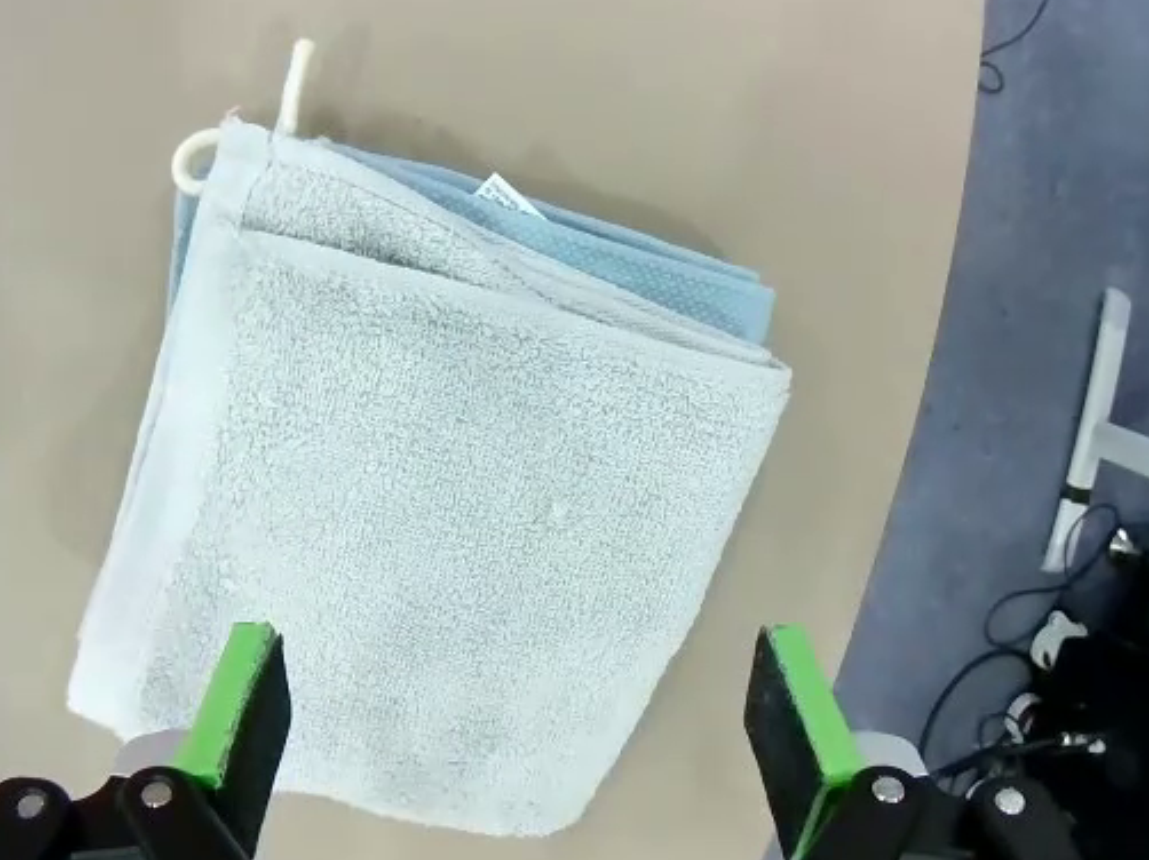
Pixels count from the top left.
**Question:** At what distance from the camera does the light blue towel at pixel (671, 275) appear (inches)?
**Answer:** 9.0 in from the camera.

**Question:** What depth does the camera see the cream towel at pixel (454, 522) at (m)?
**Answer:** The cream towel at pixel (454, 522) sits about 0.235 m away.

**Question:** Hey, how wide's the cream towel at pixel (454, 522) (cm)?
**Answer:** 17.5 cm or so.

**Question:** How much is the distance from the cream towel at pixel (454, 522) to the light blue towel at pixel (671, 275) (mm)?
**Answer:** About 93 mm, straight-line.

